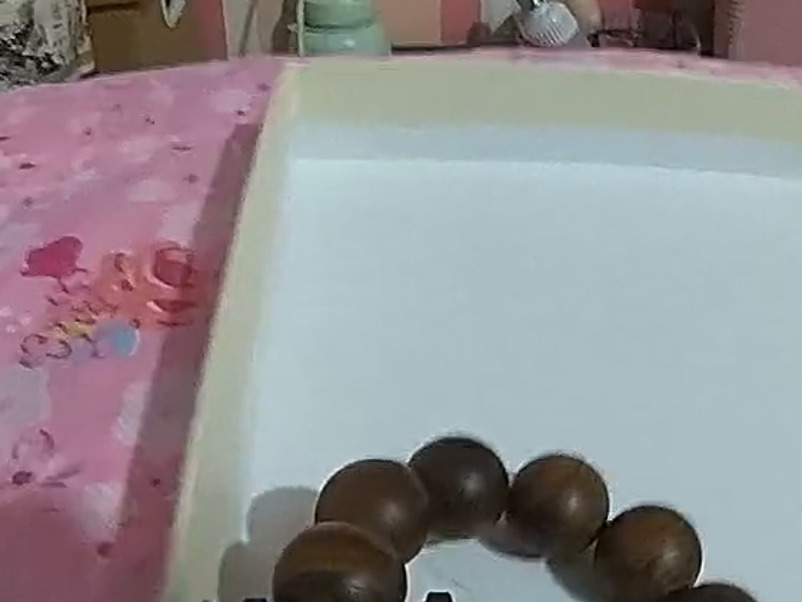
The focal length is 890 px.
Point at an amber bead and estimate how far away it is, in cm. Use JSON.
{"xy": [330, 579], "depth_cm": 11.9}
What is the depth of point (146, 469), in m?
0.182
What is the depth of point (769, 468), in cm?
17.5
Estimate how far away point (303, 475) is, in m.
0.177
